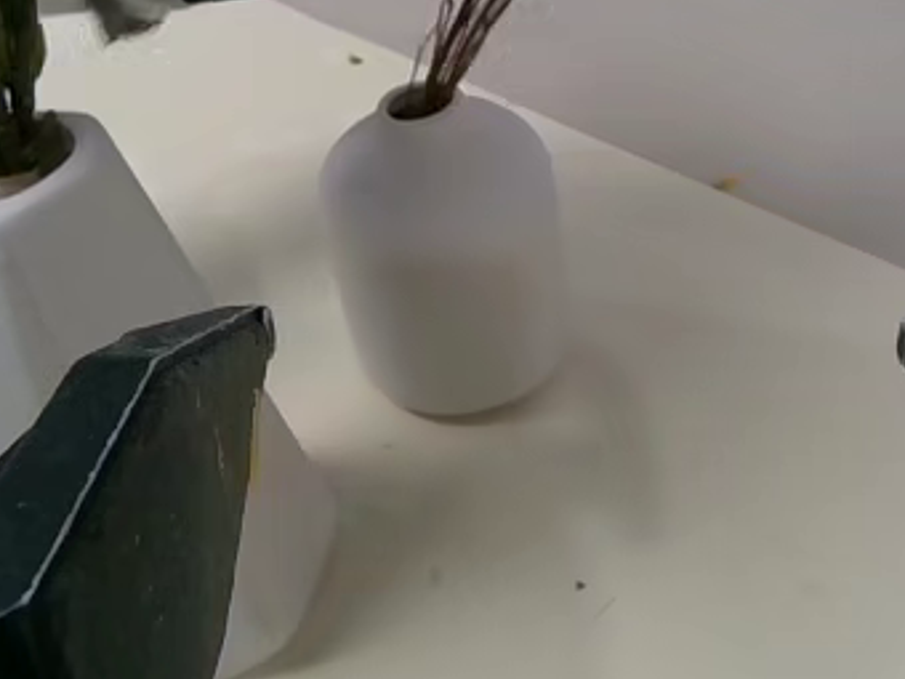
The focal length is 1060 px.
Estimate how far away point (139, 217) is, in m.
0.23
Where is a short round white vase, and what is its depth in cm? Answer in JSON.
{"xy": [443, 198], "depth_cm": 28.8}
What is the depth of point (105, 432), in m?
0.07
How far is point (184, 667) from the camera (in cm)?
7.7
